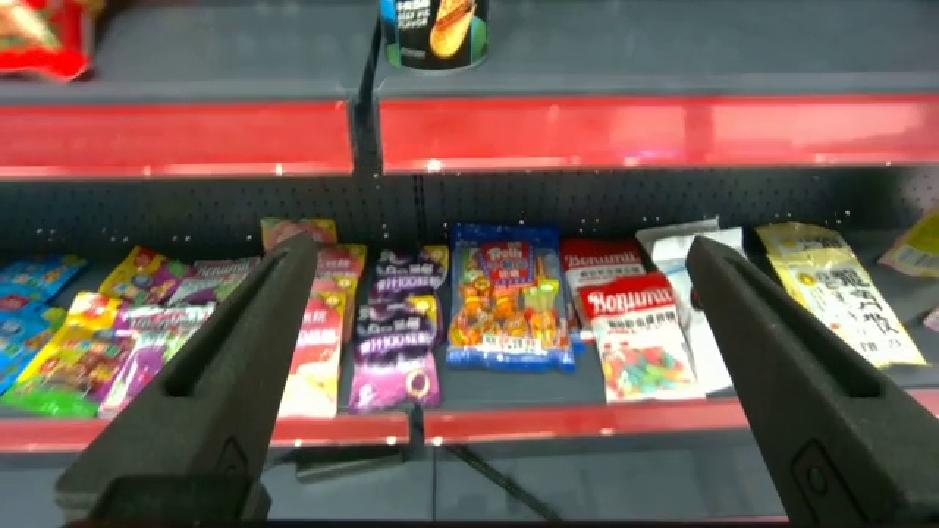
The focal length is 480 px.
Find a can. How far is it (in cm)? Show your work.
Location: (435, 30)
Endpoints: (385, 35), (486, 35)
Span in the image = 486 - 385 = 101 px
True span ≈ 5.9 cm
Distance from the camera = focal length × true span / span in the image = 480 × 5.9 / 101 = 28.0 cm
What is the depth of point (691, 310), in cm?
62.6
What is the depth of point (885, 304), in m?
0.635
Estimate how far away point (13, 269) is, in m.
0.707
